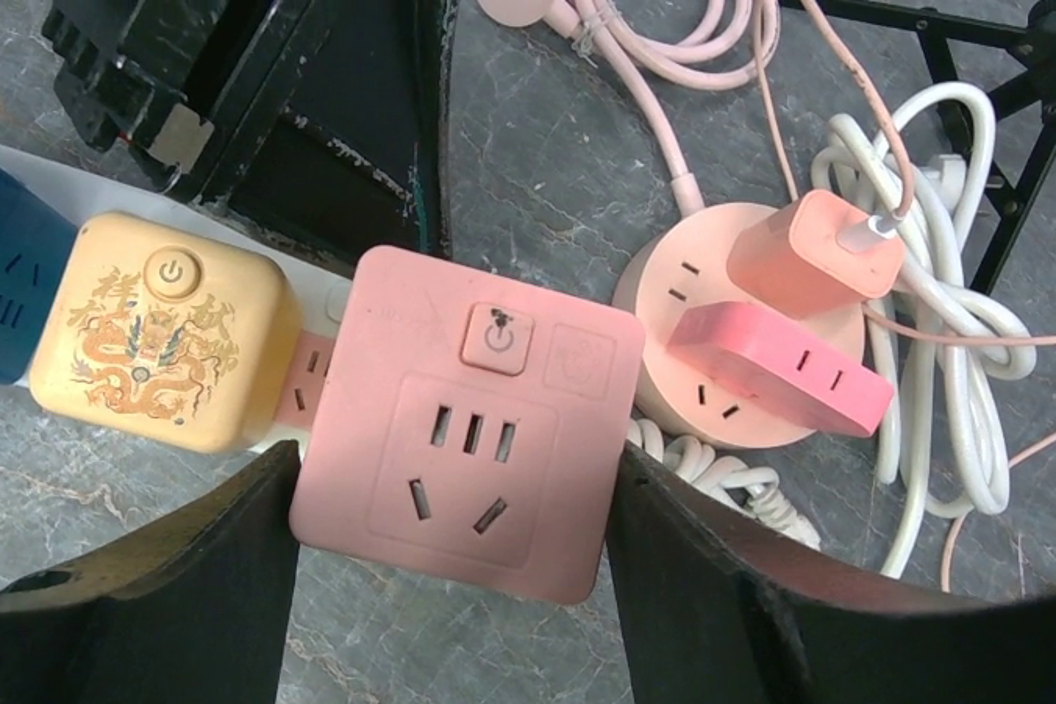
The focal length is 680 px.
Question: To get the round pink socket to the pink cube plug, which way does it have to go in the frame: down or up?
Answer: down

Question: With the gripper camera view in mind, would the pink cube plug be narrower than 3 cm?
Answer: Nope

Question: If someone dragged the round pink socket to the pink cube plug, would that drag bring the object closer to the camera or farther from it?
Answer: closer

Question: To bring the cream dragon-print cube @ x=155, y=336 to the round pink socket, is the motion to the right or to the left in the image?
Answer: right

